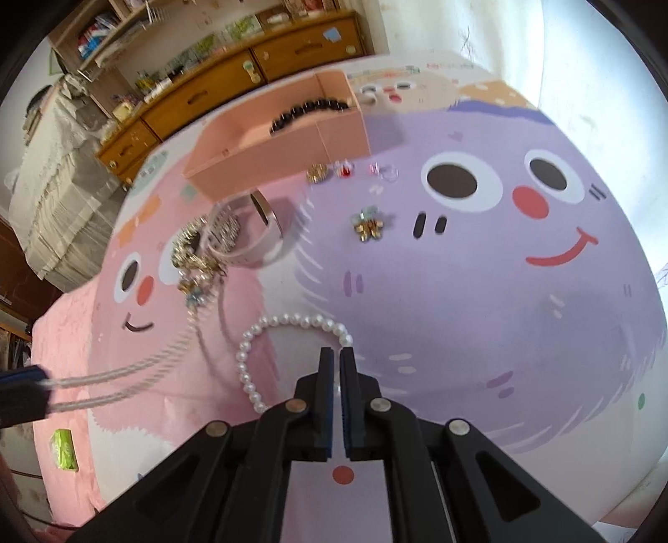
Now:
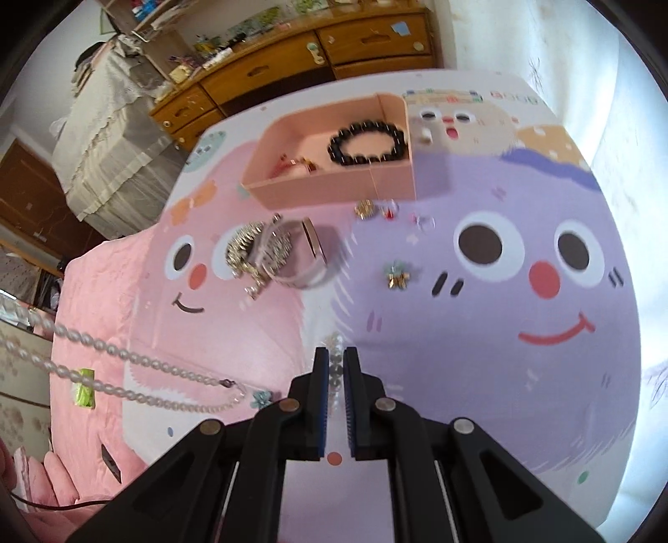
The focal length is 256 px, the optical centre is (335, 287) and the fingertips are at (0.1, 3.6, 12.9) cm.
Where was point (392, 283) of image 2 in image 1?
[364, 235]
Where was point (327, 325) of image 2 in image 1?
[294, 300]
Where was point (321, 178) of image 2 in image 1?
[265, 146]
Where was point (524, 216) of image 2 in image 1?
[488, 152]
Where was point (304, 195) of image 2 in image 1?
[251, 173]
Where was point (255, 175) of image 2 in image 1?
[196, 162]
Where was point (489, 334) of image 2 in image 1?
[493, 266]
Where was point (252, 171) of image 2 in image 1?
[193, 162]
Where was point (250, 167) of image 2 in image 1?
[191, 159]
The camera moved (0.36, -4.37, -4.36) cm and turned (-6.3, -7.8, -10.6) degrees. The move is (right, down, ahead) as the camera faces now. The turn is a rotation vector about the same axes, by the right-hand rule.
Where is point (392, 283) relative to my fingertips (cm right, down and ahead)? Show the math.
Same point in image 1: (364, 235)
Lens distortion: small
With the camera's turn undone = (364, 235) rotated by (6.3, 7.8, 10.6) degrees = (414, 213)
Parallax in y = 213 - 283 = -70 px
Pixels from centre = 213 - 287 = -74 px
Depth = (focal length · move down - pixels from centre · move ahead) / parallax = (256 · (-4.37) - (-74) · (-4.36)) / (-70) = (-1118.72 - 322.64) / (-70) = -1441.36 / (-70) = 20.6 cm
Right of the camera = (x - centre x) · depth / focal length = (392 - 335) · 20.6 / 256 = 4.6 cm
Down from the camera = (y - centre y) · depth / focal length = (283 - 287) · 20.6 / 256 = -0.3 cm
Offset = (right, down, depth) - fingertips = (4.6, -0.3, 20.6) - (0.1, 3.6, 12.9) = (4.5, -3.9, 7.7) cm
Between the fingers? no
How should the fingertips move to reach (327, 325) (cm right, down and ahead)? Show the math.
Same point in image 1: (294, 300)
Lens distortion: small
With the camera's turn undone = (294, 300) rotated by (6.3, 7.8, 10.6) degrees = (330, 267)
Parallax in y = 267 - 325 = -58 px
Pixels from centre = 267 - 287 = -20 px
Depth = (focal length · move down - pixels from centre · move ahead) / parallax = (256 · (-4.37) - (-20) · (-4.36)) / (-58) = (-1118.72 - 87.2) / (-58) = -1205.92 / (-58) = 20.8 cm
Right of the camera = (x - centre x) · depth / focal length = (327 - 335) · 20.8 / 256 = -0.7 cm
Down from the camera = (y - centre y) · depth / focal length = (325 - 287) · 20.8 / 256 = 3.1 cm
Offset = (right, down, depth) - fingertips = (-0.7, 3.1, 20.8) - (0.1, 3.6, 12.9) = (-0.8, -0.5, 7.9) cm
Between the fingers? no
